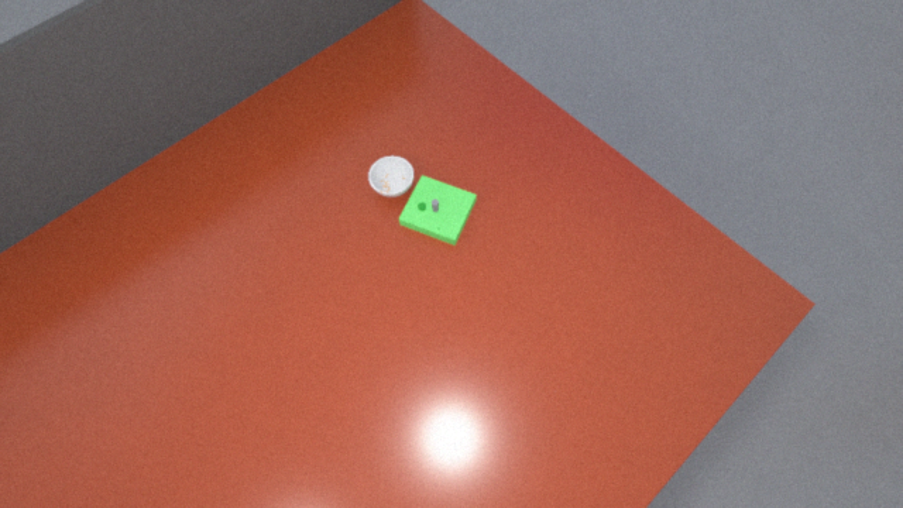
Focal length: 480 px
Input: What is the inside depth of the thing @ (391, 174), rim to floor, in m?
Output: 0.037 m
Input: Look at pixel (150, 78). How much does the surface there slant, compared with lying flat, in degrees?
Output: 90°
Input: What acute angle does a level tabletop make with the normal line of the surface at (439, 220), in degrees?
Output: 90°
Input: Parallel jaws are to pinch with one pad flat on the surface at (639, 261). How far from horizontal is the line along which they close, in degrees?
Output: 90°
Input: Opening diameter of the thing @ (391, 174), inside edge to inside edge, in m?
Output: 0.079 m
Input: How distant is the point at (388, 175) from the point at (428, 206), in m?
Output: 0.116 m
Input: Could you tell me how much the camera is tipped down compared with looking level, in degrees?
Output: 66°
